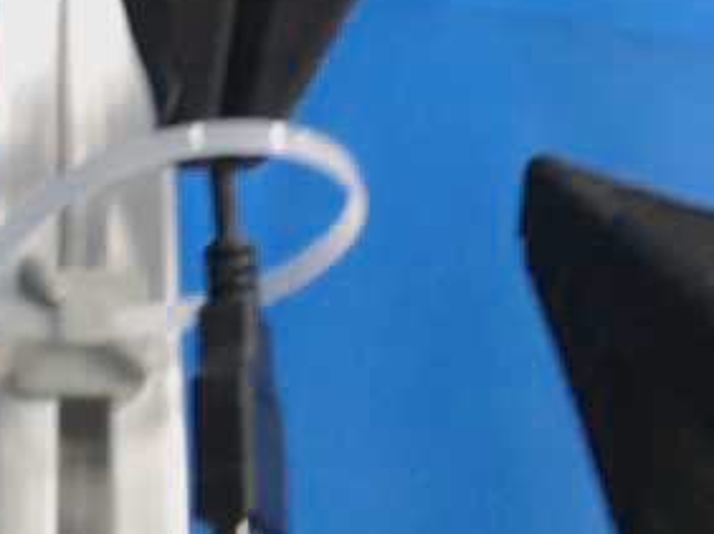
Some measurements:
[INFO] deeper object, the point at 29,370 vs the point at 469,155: The point at 469,155
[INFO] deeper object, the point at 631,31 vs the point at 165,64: The point at 631,31
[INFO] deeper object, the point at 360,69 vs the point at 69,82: The point at 360,69
